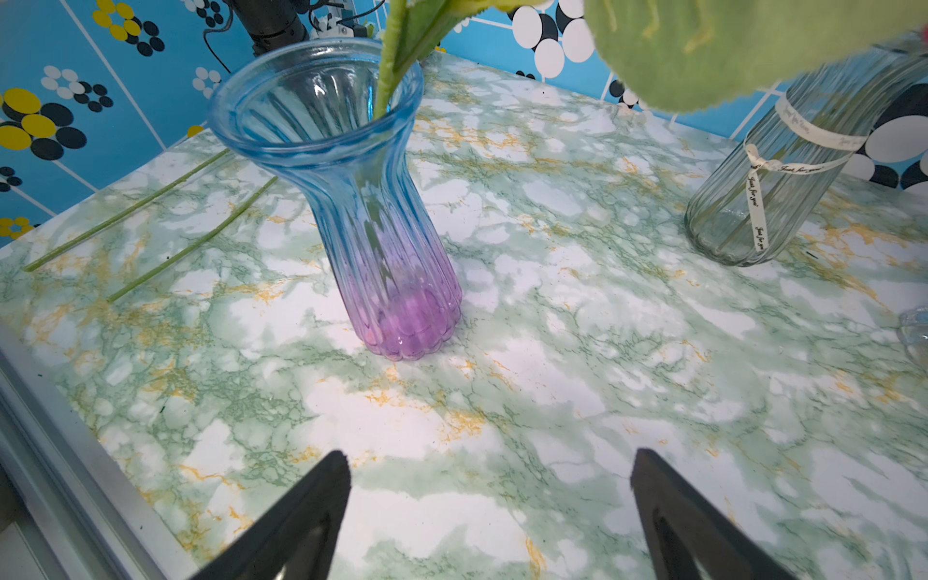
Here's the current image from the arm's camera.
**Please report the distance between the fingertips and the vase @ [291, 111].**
20.4 cm

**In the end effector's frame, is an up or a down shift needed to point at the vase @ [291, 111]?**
up

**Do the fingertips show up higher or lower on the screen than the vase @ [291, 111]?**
lower

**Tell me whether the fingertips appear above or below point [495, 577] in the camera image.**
above

